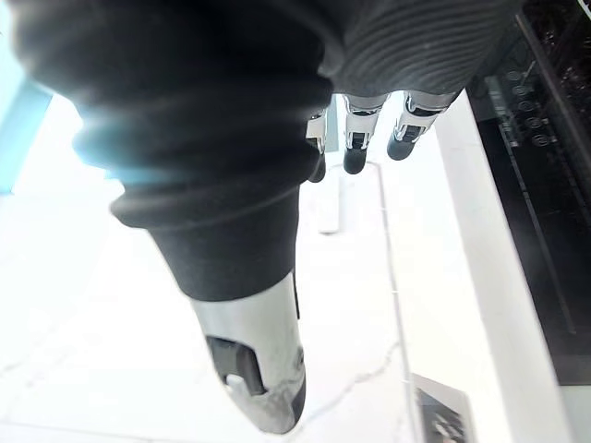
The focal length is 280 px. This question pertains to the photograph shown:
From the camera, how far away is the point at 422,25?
0.062 metres

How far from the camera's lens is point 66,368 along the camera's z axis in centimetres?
72.4

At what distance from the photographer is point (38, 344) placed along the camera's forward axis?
2.523 feet

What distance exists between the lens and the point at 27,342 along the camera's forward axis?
2.561 ft

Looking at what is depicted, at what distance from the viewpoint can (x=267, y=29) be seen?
1.86 inches

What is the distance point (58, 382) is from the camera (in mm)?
717

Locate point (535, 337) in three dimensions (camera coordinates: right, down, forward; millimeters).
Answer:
(181, 77, 204)

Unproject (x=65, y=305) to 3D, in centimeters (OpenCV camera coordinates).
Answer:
(-63.6, 20.5, 79.2)

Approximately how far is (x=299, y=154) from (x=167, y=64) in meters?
0.029

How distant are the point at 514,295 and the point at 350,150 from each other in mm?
173

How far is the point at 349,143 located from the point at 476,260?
0.151 metres

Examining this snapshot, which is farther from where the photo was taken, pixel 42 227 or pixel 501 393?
pixel 42 227

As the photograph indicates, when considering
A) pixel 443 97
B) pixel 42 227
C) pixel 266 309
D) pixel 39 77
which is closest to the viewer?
pixel 39 77

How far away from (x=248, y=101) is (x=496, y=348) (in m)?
0.248

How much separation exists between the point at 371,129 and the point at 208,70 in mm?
131

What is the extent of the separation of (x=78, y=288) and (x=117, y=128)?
96.2cm

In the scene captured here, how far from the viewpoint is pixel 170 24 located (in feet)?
0.136

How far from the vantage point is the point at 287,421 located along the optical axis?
0.078 metres

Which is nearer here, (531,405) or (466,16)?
(466,16)

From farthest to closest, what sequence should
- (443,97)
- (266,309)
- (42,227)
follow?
(42,227)
(443,97)
(266,309)

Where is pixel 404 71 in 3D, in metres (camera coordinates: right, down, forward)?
(0.032, -0.046, 0.079)

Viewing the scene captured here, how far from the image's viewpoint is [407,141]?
15.4 centimetres

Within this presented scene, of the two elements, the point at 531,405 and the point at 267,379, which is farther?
the point at 531,405
